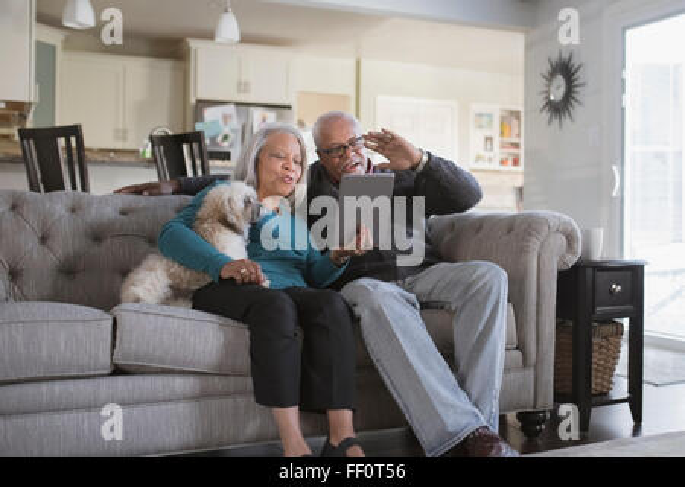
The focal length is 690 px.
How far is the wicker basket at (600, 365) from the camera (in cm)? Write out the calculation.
Edge pixels: (595, 322), (594, 395)
True size: about 24.8 cm
Size in the image = sqrt((595 - 594)^2 + (395 - 322)^2) = 73 px
Depth = focal length * true size / size in the image = 690 * 24.8 / 73 = 234.4 cm
